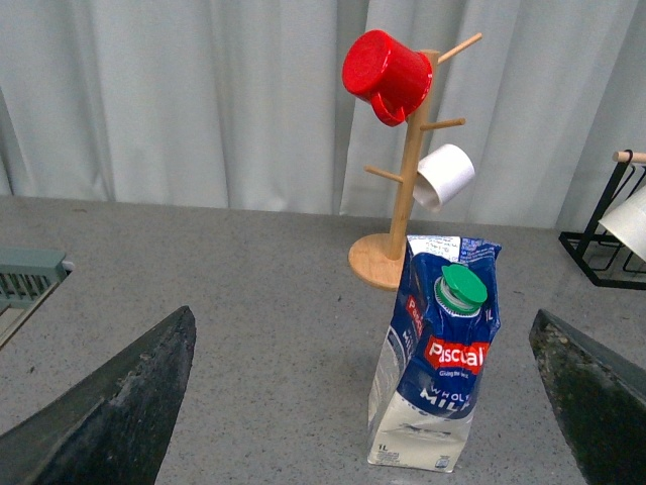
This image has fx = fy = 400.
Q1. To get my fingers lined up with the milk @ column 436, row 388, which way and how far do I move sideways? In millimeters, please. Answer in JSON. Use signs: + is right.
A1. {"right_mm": 62}

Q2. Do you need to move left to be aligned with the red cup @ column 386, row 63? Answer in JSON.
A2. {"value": false}

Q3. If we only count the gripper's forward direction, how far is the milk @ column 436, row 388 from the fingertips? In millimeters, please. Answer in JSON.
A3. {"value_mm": 97}

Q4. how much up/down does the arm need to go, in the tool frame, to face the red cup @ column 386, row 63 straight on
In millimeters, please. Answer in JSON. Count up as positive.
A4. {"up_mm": 29}

